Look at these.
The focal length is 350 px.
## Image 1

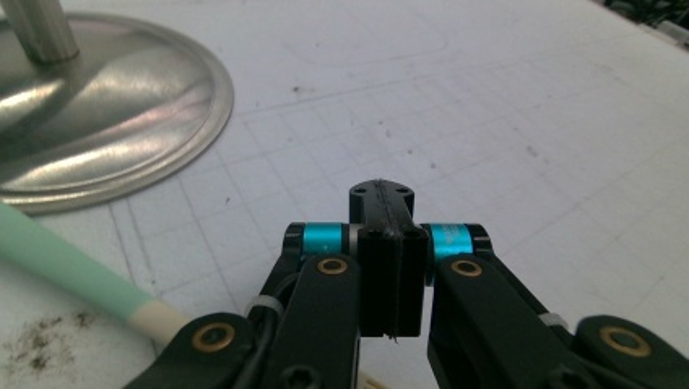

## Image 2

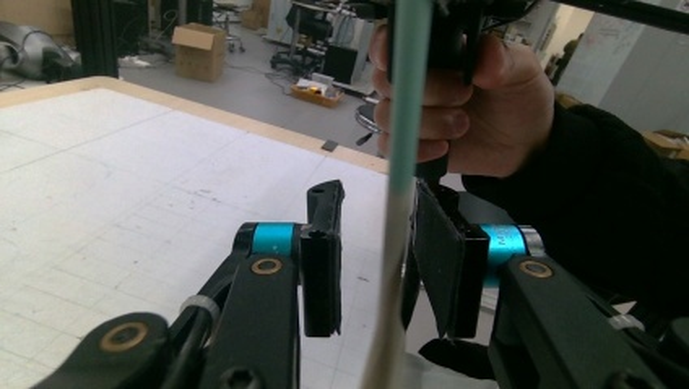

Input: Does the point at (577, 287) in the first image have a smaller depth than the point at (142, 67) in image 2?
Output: Yes.
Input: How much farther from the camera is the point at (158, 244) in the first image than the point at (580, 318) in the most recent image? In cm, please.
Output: 7.3
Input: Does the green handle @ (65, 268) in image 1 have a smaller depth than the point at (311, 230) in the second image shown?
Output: No.
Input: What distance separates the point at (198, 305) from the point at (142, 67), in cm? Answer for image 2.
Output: 324.4
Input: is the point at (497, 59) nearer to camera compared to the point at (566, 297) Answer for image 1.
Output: No.
